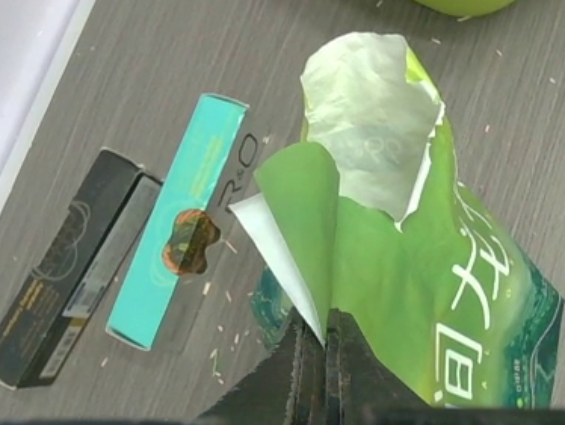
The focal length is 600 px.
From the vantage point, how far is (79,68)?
0.560 meters

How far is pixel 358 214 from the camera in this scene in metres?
0.180

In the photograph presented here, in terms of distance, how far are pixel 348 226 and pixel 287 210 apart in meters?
0.029

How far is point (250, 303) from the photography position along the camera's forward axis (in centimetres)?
44.6

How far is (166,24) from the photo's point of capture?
1.773ft

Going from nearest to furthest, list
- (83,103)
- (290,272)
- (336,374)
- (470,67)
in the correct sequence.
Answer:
(336,374), (290,272), (470,67), (83,103)

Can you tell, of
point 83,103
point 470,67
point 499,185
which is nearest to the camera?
point 499,185

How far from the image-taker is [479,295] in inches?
9.10

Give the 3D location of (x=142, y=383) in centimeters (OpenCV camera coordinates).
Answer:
(-10.7, 13.2, 45.9)

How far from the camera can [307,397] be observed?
8.9 centimetres

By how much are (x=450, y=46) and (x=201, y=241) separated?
0.775 feet

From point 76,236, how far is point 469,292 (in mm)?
322

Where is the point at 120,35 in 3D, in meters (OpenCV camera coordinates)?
(-0.144, -0.157, 0.555)

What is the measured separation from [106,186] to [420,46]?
0.260m

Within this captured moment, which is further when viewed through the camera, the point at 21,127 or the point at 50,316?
the point at 21,127

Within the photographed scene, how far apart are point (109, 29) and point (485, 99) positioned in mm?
341

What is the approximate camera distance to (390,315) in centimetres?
18.8

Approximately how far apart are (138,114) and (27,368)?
223 millimetres

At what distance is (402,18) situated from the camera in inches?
18.35

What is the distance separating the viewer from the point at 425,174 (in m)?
0.213

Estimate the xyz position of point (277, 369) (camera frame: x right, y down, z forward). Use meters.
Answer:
(-0.001, 0.027, 0.101)

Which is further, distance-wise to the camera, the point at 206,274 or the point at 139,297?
the point at 206,274
